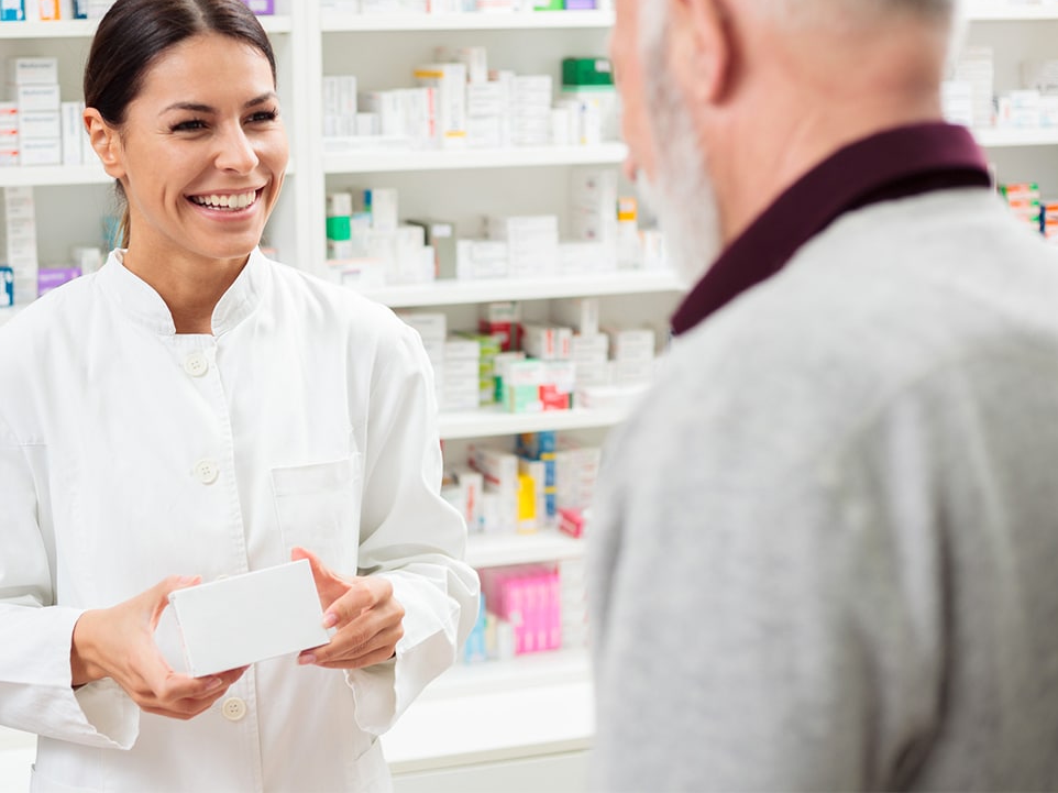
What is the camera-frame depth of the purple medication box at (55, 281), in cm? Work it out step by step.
Edge pixels: (37, 293), (80, 271)
Real span across the view ≈ 11.7 cm
Apparent span = √((80 - 37)² + (293 - 271)²) = 48 px
Focal length ≈ 1390 px
Distance from the camera = focal length × real span / apparent span = 1390 × 11.7 / 48 = 338.8 cm
